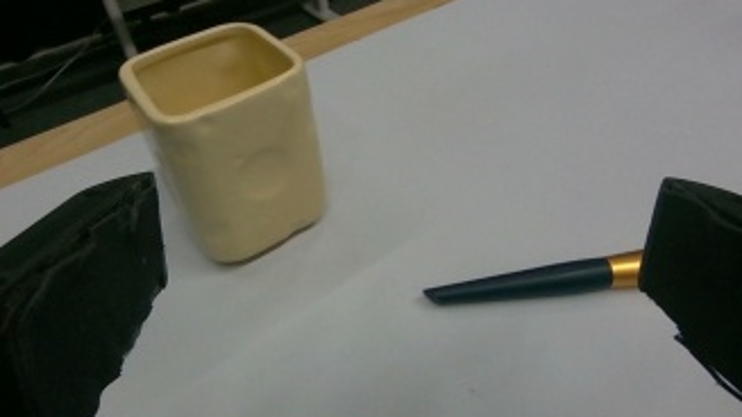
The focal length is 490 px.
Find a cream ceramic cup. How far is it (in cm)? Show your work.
Pixel: (216, 87)
Edges: (194, 35), (289, 234)
Size in pixels = √((289 - 194)² + (234 - 35)²) = 221 px
Real size ≈ 12.9 cm
Distance = focal length · real size / size in pixels = 490 · 12.9 / 221 = 28.6 cm
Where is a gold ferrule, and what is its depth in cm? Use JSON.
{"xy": [625, 261], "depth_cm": 26.2}
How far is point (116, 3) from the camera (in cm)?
154.7
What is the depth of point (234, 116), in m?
0.234
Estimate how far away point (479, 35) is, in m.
0.493
